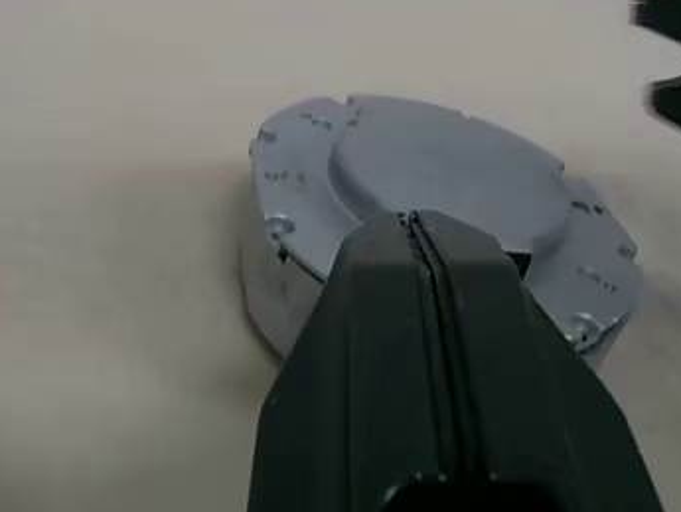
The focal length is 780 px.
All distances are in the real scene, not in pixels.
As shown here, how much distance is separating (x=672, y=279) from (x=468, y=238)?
0.601ft

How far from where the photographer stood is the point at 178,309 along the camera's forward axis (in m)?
0.179

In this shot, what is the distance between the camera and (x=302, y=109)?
0.180 meters

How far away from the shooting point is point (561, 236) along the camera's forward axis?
162 mm

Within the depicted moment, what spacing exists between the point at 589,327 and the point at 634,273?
0.026 m

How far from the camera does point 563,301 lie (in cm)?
15.2

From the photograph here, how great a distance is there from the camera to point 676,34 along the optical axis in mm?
178

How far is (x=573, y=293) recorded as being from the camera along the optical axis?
154mm

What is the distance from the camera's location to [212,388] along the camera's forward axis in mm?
165

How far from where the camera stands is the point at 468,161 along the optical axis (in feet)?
0.557

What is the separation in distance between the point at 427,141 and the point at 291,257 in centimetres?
4.8

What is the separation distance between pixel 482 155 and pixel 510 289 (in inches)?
4.10

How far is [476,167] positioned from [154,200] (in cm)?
8.6

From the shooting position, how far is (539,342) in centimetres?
6.9

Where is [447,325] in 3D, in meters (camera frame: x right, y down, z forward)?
(0.009, 0.006, 0.070)

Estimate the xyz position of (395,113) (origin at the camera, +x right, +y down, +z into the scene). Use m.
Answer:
(0.013, -0.033, 0.180)

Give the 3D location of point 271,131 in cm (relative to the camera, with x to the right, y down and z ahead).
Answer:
(-1.5, -2.8, 17.0)
